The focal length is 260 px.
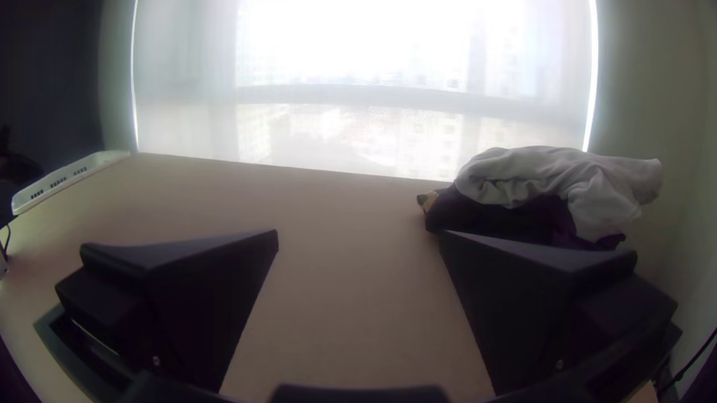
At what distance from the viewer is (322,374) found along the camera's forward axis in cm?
17.7

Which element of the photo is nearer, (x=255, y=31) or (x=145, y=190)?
(x=145, y=190)

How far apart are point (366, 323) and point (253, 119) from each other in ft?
2.506

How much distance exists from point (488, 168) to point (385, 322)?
21.9 cm

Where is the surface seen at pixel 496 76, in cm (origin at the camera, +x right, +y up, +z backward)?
(37.9, 33.2, -59.1)

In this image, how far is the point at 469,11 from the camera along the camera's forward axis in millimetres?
528

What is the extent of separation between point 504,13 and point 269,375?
34.17 inches

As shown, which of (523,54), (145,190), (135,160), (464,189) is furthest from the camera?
(135,160)

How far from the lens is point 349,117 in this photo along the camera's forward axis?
731 millimetres

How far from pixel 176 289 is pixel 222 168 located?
0.621 metres

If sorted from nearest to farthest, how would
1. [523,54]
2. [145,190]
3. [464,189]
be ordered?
[464,189] → [145,190] → [523,54]

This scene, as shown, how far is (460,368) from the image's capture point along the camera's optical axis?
176 millimetres

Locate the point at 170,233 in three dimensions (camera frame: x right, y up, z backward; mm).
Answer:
(-283, -58, -326)

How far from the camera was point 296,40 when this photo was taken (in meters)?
0.658

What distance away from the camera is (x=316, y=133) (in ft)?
2.524

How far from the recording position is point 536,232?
0.237m

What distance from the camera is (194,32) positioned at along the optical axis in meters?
0.692

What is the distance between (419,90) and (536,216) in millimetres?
526

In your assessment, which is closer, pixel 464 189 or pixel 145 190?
pixel 464 189

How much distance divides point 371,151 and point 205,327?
727 mm

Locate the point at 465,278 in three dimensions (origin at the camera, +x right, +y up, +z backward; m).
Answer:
(0.038, -0.028, -0.087)

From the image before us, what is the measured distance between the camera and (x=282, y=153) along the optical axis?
820 mm

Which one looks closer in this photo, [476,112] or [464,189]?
[464,189]
